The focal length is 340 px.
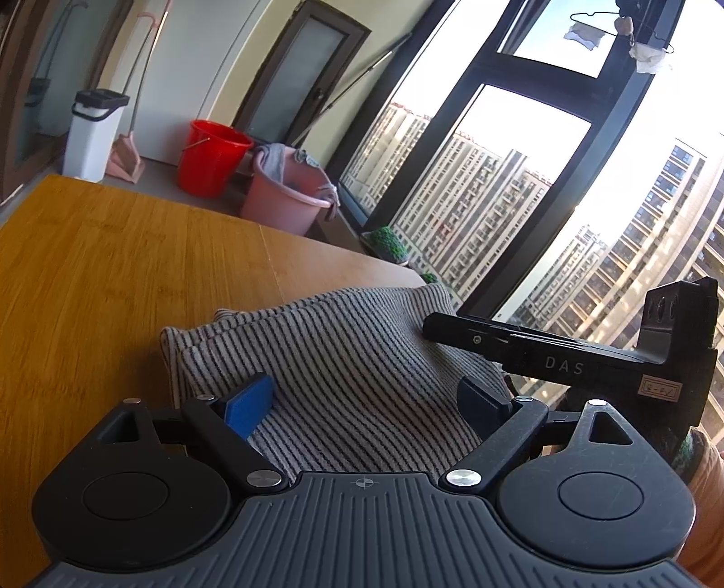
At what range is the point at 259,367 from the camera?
149mm

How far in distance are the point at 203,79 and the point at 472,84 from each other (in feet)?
4.25

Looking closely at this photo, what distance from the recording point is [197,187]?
4.662 ft

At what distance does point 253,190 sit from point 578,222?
129.8cm

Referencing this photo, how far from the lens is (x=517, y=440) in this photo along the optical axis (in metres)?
0.07

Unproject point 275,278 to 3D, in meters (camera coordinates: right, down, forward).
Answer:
(-0.084, -0.019, 0.317)

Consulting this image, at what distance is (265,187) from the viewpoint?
1.35 meters

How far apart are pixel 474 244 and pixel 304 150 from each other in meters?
1.05

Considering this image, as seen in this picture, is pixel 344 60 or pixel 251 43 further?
pixel 344 60

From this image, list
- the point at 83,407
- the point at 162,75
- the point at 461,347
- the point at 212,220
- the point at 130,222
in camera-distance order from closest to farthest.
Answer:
1. the point at 83,407
2. the point at 461,347
3. the point at 130,222
4. the point at 212,220
5. the point at 162,75

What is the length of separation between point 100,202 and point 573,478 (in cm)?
37.5

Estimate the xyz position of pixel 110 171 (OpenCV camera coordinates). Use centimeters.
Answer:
(-114.2, -57.8, 112.7)

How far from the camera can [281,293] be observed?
0.30 metres

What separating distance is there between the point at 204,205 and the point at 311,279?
1.34 meters

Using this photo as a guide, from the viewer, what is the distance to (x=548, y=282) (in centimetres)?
89.2

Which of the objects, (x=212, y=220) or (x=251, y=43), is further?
(x=251, y=43)

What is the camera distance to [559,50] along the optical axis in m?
0.82

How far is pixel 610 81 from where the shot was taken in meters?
0.63

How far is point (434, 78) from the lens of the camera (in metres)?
1.44

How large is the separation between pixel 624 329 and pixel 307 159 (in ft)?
5.16

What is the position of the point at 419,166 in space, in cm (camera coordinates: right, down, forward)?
(24.3, -57.0, 135.7)

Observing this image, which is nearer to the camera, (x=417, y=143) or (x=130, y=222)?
(x=130, y=222)

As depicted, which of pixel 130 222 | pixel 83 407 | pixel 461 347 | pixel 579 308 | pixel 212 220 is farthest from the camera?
pixel 579 308
